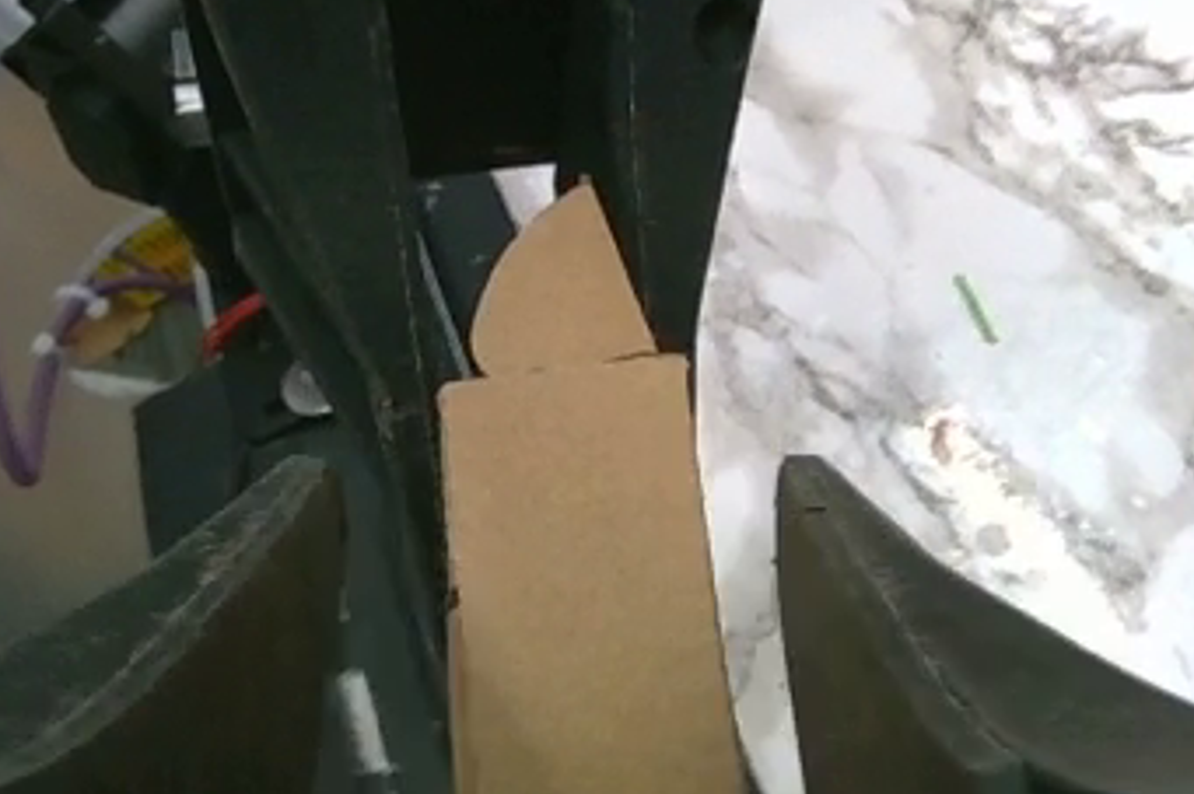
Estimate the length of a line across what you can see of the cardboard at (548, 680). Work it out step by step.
Actual span ≈ 2.6 cm
Opposite edges: (453, 693), (721, 659)
Span in pixels = √((721 − 453)² + (693 − 659)²) = 270 px
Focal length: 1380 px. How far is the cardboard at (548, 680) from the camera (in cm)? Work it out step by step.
Distance from the camera = focal length × actual span ÷ span in pixels = 1380 × 2.6 ÷ 270 = 13.3 cm
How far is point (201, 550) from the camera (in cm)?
11.4
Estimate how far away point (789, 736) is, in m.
0.376
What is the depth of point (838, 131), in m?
0.493
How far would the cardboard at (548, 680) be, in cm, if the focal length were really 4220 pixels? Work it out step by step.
Distance from the camera = focal length × actual span ÷ span in pixels = 4220 × 2.6 ÷ 270 = 40.6 cm
